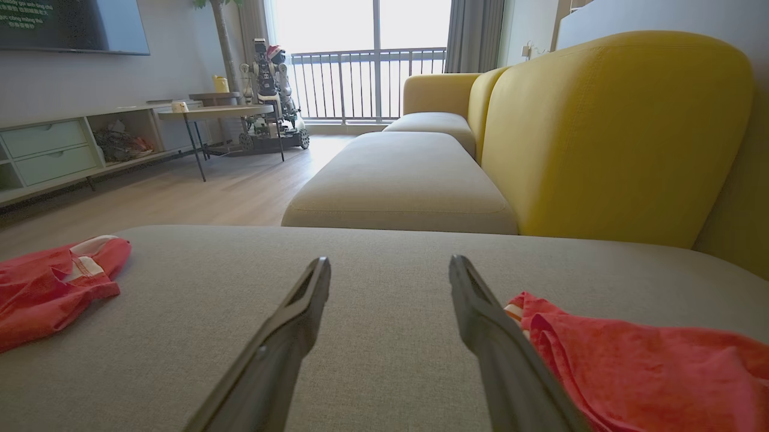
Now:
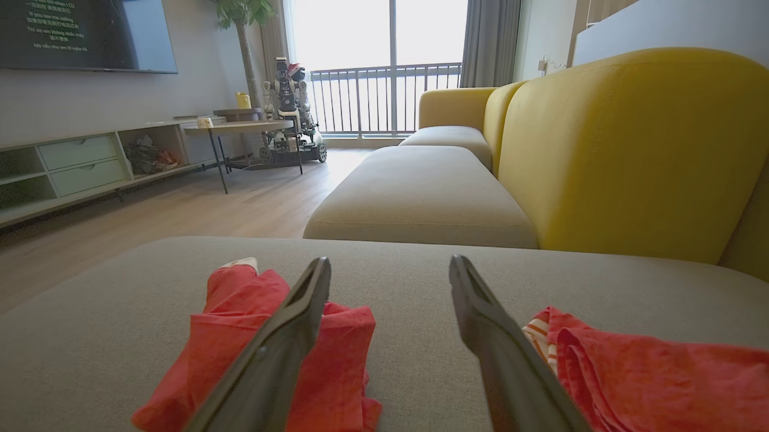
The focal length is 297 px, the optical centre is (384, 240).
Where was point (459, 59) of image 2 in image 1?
[444, 43]
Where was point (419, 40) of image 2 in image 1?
[403, 23]
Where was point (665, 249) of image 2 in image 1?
[641, 234]
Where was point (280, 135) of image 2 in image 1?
[260, 121]
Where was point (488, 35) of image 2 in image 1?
[473, 19]
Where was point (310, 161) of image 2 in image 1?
[292, 147]
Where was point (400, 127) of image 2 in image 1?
[384, 113]
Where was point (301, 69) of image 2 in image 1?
[282, 52]
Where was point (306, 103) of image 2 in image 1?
[287, 87]
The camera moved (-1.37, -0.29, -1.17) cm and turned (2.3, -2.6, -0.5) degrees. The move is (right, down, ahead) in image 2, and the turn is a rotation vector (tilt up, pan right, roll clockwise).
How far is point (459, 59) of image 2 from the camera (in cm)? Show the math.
Match in image 1: (444, 43)
Lens distortion: small
With the camera's turn undone = (444, 43) rotated by (-2.3, 2.6, 0.5) degrees = (458, 58)
Disparity in x = 458 - 459 = -1 px, too small to triangulate
Depth by eye ≈ 349.5 cm
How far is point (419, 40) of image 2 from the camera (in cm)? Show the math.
Match in image 1: (403, 23)
Lens distortion: small
With the camera's turn undone = (403, 23) rotated by (-2.3, 2.6, 0.5) degrees = (418, 40)
Disparity in x = 418 - 419 = -1 px, too small to triangulate
Depth by eye ≈ 354.0 cm
